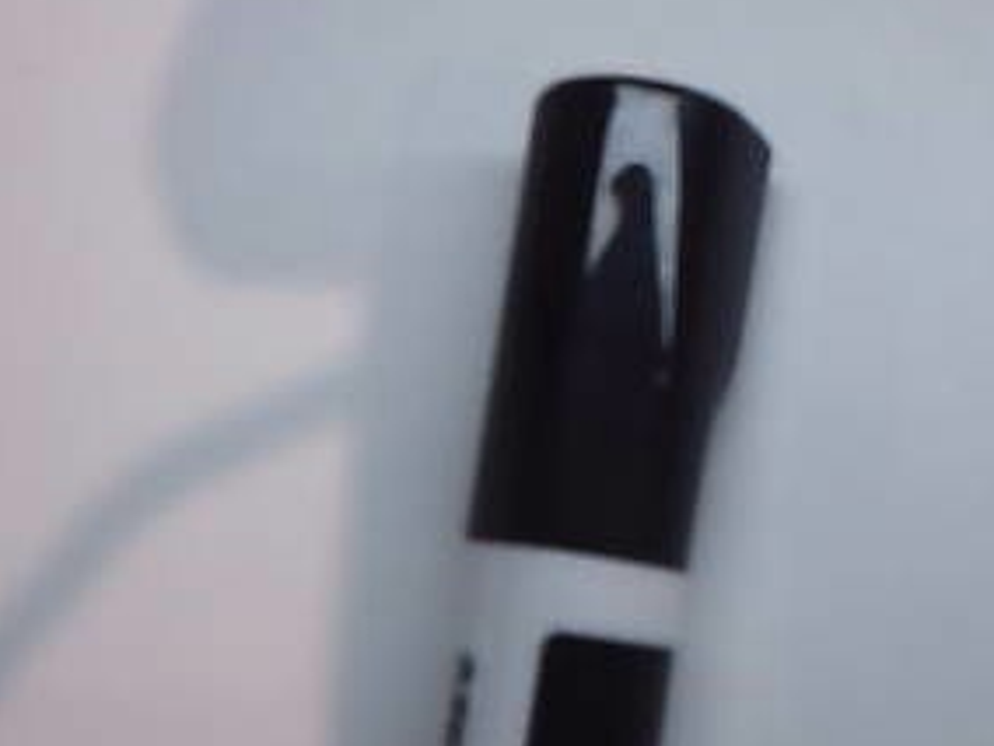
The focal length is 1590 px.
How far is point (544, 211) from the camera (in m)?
0.11
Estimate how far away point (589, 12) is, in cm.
12.2
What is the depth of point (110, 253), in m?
0.12
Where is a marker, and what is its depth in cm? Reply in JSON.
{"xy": [642, 194], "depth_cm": 10.4}
